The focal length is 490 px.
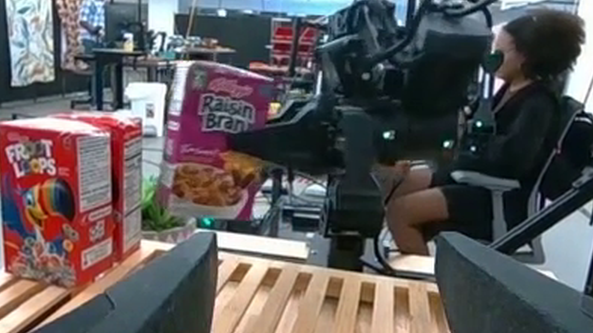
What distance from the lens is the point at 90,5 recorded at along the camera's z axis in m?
4.697

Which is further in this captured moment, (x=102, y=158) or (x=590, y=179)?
(x=590, y=179)

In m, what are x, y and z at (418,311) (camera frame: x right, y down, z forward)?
(0.099, 0.118, 0.399)

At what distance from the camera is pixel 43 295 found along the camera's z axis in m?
0.363

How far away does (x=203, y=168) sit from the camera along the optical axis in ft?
1.315

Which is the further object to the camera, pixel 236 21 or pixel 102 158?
pixel 236 21

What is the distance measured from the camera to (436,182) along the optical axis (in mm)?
1874

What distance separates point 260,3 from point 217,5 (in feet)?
1.456

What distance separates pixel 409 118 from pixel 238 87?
0.511 feet

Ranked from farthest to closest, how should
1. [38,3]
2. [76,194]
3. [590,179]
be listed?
[38,3] → [590,179] → [76,194]

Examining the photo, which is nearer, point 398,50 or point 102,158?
point 102,158

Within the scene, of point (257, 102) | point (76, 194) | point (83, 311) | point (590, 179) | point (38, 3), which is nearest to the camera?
point (83, 311)

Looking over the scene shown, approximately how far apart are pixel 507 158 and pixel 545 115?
193mm

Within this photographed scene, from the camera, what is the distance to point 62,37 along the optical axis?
182.90 inches

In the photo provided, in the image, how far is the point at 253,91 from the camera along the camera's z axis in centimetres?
40.1

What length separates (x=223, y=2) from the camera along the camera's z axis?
4.894 metres

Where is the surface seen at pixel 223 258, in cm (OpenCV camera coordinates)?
(-7.1, 8.8, 47.1)

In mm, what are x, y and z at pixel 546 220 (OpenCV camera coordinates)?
(370, 79, 726)

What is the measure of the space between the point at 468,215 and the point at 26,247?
166.9 cm

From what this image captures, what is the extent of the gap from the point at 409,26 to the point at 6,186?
0.351 m

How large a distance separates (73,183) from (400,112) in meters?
0.276

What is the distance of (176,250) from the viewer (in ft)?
0.308

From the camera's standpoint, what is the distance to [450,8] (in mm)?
432
